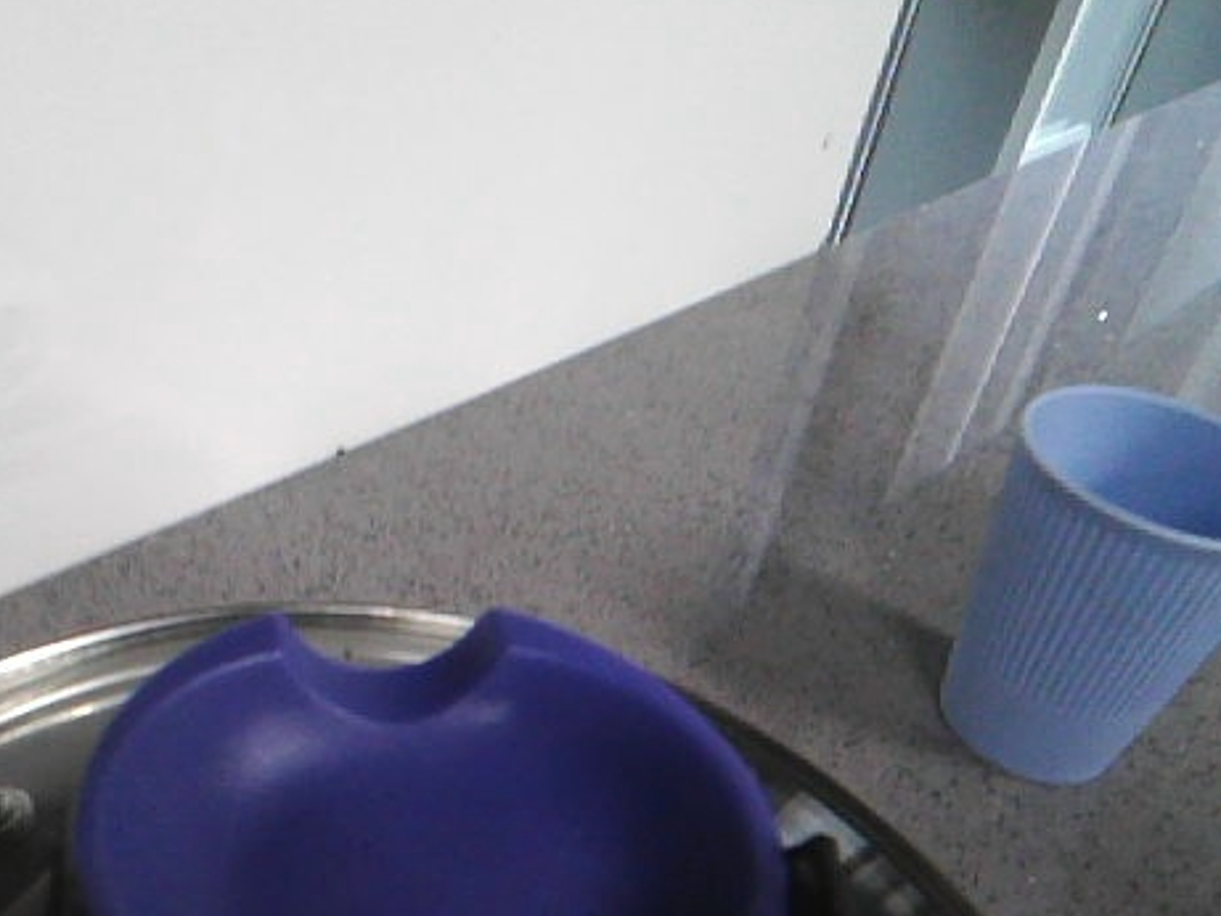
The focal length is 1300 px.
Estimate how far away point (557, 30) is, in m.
0.46
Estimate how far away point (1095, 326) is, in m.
0.67
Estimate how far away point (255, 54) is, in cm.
37.7
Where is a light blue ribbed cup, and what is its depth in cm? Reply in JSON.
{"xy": [1103, 594], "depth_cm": 35.9}
